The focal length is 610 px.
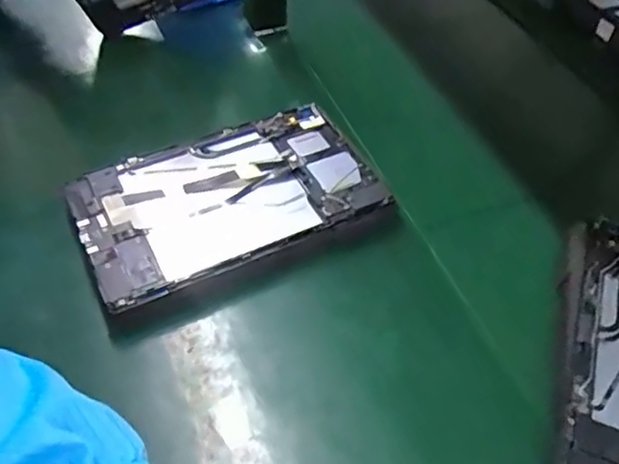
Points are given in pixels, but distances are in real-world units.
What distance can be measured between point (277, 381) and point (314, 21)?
46.9 cm

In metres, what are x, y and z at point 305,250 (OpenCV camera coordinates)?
(-0.003, 0.015, 0.488)

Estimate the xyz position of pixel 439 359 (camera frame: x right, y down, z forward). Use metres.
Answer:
(0.094, 0.092, 0.443)

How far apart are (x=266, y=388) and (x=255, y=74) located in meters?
0.43

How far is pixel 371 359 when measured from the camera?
0.45m

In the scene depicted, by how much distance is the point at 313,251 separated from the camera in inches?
19.30

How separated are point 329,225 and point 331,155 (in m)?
0.08

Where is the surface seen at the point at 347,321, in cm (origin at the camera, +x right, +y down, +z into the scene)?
(2.9, 6.8, 46.4)

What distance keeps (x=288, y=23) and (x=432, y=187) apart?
0.27 m

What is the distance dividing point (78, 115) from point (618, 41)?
701 mm

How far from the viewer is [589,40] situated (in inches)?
32.16

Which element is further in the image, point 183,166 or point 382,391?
point 183,166

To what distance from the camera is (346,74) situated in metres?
0.76

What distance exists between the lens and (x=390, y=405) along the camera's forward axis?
0.42 m

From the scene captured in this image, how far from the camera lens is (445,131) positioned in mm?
830

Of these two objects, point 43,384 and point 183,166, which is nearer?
point 43,384

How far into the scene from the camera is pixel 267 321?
1.499ft

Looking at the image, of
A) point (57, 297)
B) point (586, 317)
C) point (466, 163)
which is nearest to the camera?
point (586, 317)

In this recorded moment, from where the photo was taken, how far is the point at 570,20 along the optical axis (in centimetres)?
80.9

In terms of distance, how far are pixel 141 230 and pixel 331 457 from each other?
22.4 centimetres

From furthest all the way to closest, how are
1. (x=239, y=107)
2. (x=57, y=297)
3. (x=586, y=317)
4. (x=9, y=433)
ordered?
(x=239, y=107), (x=57, y=297), (x=586, y=317), (x=9, y=433)

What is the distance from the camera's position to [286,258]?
483 mm
